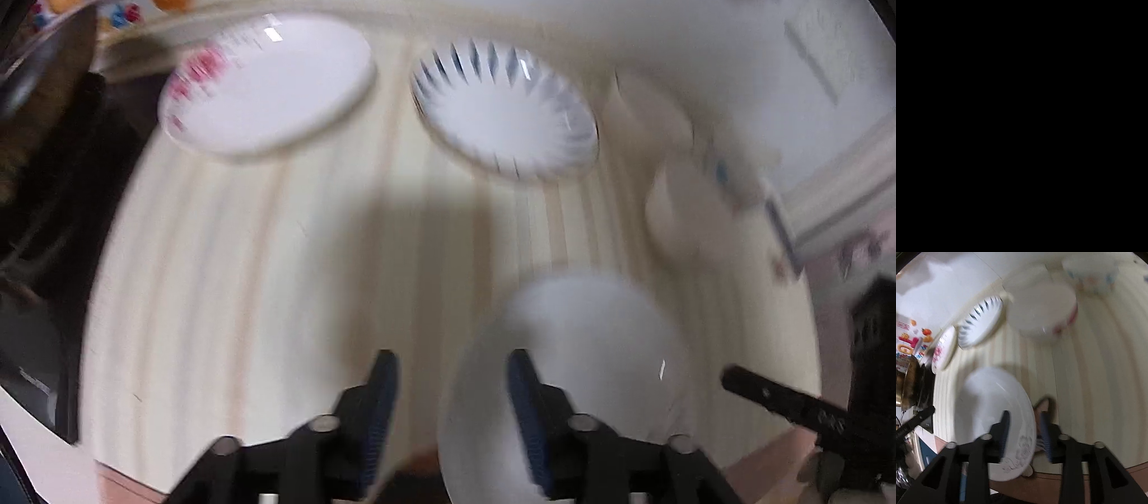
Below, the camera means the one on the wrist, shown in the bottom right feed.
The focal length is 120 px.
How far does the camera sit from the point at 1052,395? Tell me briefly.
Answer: Maybe 6.8 in.
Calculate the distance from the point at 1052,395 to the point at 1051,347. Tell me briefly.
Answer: Around 3.1 in.
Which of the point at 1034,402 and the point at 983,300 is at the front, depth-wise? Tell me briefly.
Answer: The point at 1034,402, I think.
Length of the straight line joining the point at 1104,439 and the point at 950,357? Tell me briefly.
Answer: ~19.3 in
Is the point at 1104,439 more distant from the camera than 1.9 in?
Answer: Yes.
